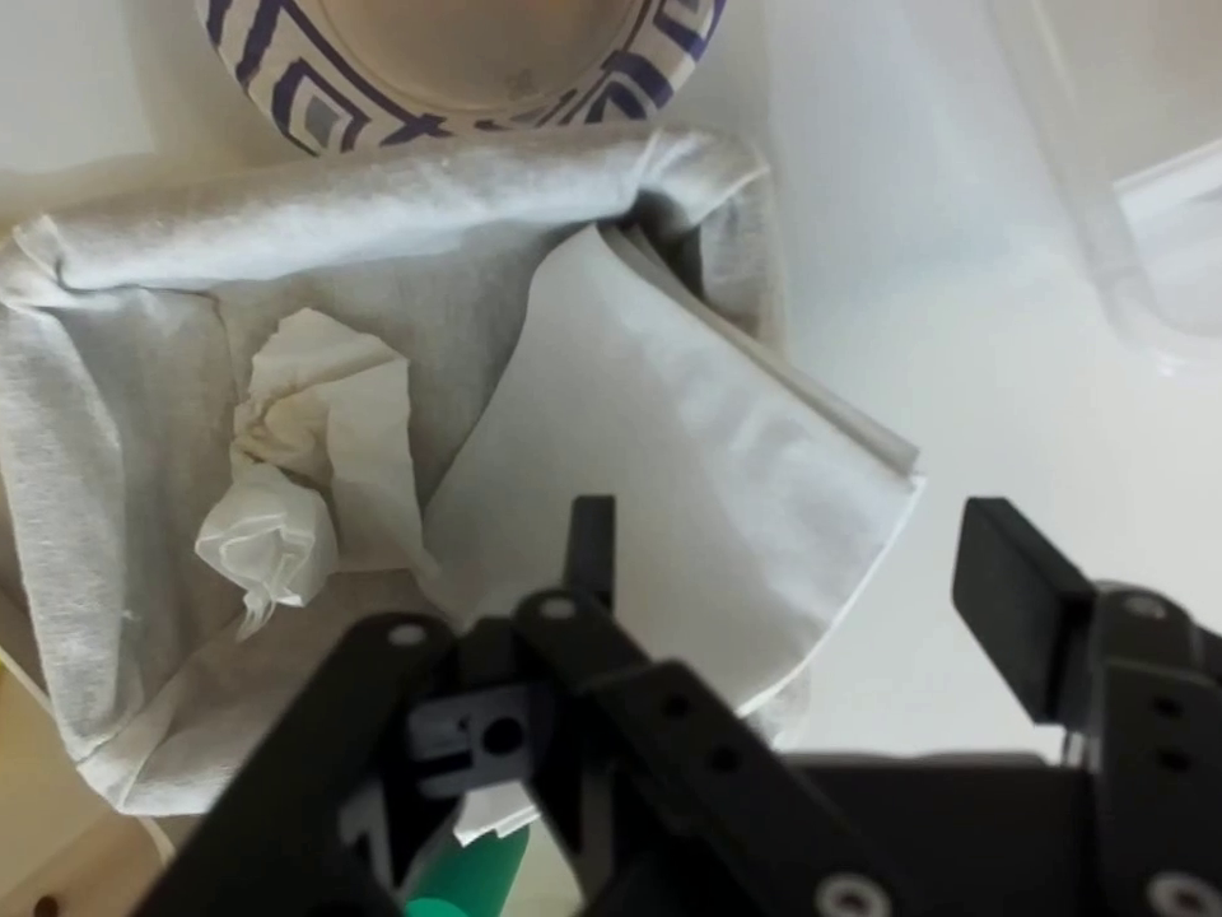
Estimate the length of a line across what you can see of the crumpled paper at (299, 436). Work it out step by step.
Actual size ≈ 7.6 cm
Edge pixels: (284, 320), (319, 588)
Size in the image = sqrt((319 - 284)^2 + (588 - 320)^2) = 270 px
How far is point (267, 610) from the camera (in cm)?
23.9
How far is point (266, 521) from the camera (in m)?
0.234
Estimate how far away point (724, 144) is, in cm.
18.9
